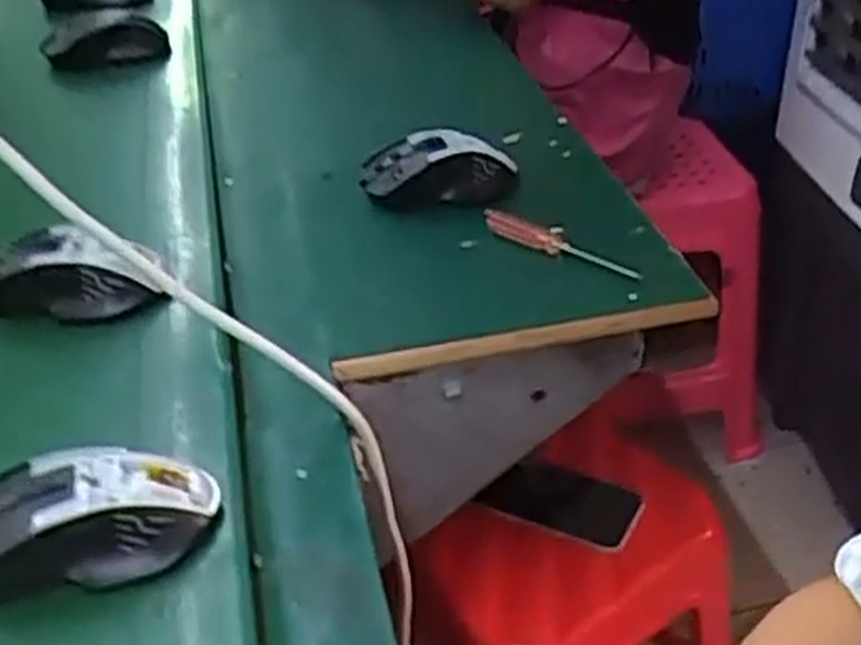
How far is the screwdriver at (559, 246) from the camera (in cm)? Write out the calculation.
Opposite edges: (486, 224), (638, 272)
Actual size across the line of sight ≈ 10.8 cm
Size in pixels = √((638 − 486)² + (272 − 224)²) = 159 px
Focal length ≈ 950 px
Depth = focal length × actual size ÷ size in pixels = 950 × 10.8 ÷ 159 = 64.5 cm
